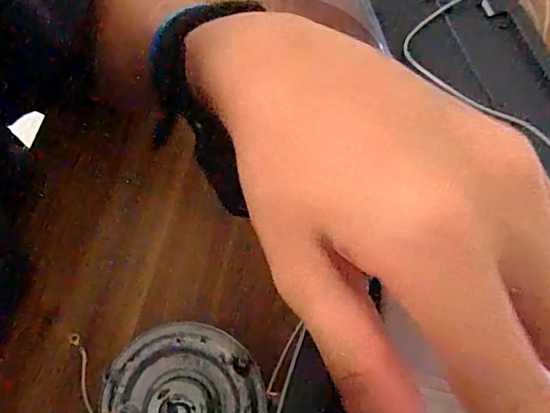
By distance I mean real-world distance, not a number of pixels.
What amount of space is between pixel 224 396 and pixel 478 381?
23.9cm

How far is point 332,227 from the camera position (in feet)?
0.429

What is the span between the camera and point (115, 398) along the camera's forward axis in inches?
12.23

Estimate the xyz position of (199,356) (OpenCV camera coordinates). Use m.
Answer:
(-0.053, 0.104, 0.328)

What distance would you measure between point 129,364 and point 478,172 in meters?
0.274

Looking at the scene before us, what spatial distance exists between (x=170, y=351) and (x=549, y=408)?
25.9cm

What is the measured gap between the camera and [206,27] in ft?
0.679

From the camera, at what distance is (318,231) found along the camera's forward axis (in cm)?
13.5

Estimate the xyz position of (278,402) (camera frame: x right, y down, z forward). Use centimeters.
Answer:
(0.2, 13.5, 33.0)

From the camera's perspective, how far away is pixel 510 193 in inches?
4.58

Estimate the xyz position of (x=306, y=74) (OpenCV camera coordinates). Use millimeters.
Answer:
(10, -44, 164)

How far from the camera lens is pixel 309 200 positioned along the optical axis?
0.137m

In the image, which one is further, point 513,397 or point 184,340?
point 184,340

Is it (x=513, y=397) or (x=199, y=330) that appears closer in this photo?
(x=513, y=397)

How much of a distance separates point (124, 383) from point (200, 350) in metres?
0.055

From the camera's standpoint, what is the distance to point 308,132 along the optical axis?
0.483 feet

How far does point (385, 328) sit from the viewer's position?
125mm

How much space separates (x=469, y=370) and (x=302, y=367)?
0.749ft

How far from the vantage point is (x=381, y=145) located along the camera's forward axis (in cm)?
12.8

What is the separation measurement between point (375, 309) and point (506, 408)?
0.036 metres
